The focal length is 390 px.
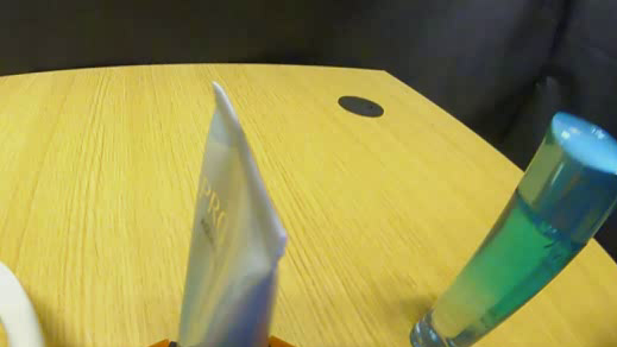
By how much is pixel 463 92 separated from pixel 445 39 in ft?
0.409

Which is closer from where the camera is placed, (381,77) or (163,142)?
(163,142)

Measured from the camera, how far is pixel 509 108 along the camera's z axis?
27.28 inches

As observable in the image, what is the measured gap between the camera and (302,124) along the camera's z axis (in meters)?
0.351

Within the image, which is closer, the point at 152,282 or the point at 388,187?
the point at 152,282

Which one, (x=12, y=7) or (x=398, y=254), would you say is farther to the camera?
(x=12, y=7)

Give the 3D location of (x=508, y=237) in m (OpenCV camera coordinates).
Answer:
(0.077, 0.026, 0.127)

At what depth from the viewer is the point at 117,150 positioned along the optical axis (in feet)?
0.844

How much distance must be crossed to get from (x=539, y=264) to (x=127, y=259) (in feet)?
0.626

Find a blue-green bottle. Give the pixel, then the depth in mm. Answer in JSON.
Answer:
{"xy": [526, 240], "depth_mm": 119}

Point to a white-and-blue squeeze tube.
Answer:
[231,251]

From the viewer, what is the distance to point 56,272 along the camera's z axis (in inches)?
6.11

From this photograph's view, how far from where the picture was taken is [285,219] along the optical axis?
0.769 ft

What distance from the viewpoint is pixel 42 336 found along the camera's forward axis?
0.326 ft

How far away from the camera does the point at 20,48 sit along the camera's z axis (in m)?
0.316

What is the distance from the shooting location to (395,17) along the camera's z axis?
475mm

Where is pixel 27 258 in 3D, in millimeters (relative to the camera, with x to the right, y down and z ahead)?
(-146, 52, 155)

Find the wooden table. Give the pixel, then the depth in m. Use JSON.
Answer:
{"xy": [86, 156], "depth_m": 0.242}

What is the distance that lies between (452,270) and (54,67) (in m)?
0.461

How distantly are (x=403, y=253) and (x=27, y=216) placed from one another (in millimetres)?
236
